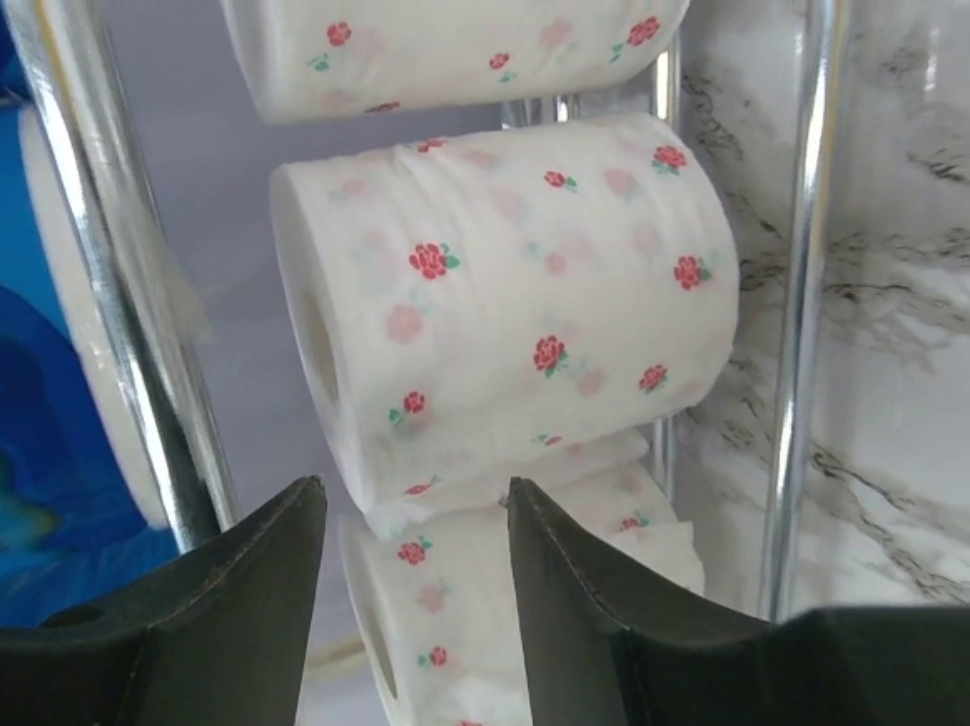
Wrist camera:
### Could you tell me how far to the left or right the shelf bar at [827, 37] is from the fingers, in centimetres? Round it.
right 11

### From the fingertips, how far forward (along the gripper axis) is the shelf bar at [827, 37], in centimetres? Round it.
10

